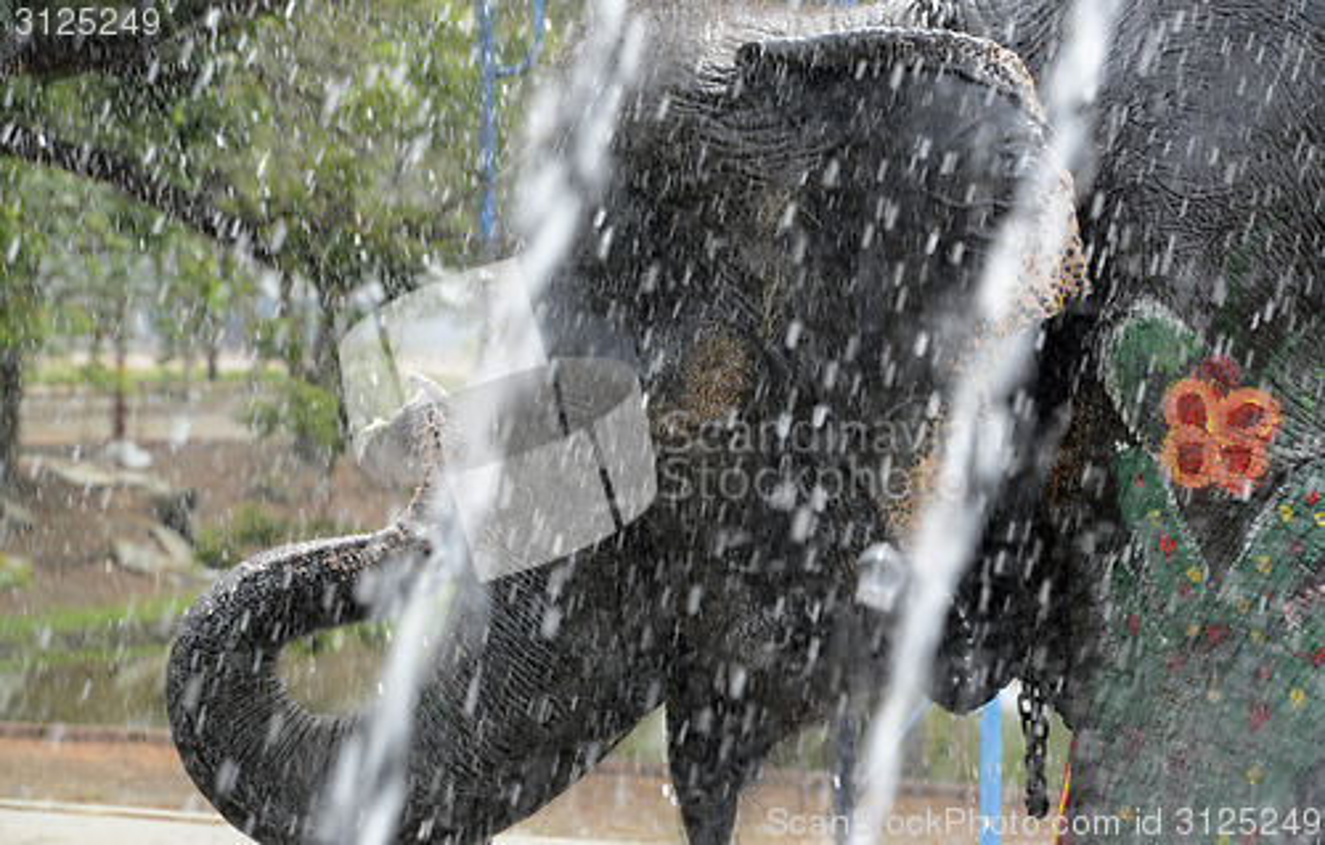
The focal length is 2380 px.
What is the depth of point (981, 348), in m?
3.068
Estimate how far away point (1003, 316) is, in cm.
302.9
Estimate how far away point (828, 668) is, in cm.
329.0
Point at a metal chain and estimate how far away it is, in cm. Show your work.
Position in the image: (1034, 748)
Edge pixels: (1029, 679), (1040, 817)
Apparent span = √((1040 − 1029)² + (817 − 679)²) = 138 px
Physical span ≈ 20.0 cm
Depth = focal length × physical span ÷ apparent span = 2380 × 20.0 ÷ 138 = 344.9 cm
